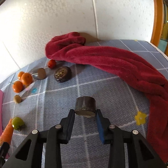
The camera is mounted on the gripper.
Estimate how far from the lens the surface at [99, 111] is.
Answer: It's about 4.3 inches away.
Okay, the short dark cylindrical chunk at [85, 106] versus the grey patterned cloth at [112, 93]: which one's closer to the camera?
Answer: That's the short dark cylindrical chunk.
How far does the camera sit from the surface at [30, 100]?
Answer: Approximately 6.8 inches.
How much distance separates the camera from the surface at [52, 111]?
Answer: Maybe 5.8 inches.
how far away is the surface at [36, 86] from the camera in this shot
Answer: That's 7.9 inches.
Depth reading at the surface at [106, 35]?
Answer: Around 11.6 inches.
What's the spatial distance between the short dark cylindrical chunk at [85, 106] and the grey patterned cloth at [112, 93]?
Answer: That's roughly 2.8 inches.
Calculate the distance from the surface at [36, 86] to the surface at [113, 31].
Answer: About 14.4 inches.
